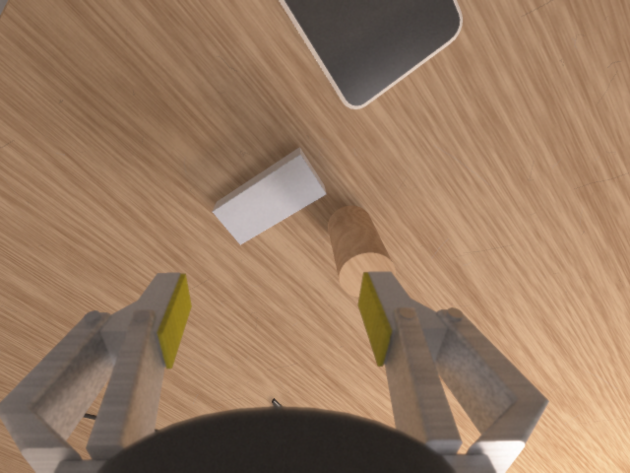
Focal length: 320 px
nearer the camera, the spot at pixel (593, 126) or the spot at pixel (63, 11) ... The spot at pixel (63, 11).
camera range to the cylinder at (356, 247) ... 17.9 cm.
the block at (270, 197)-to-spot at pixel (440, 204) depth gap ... 3.0 cm.
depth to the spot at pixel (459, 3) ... 17.4 cm.
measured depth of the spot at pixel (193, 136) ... 19.3 cm.
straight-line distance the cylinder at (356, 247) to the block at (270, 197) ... 6.3 cm.
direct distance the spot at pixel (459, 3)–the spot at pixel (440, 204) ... 11.3 cm.
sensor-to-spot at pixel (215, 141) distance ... 19.6 cm.
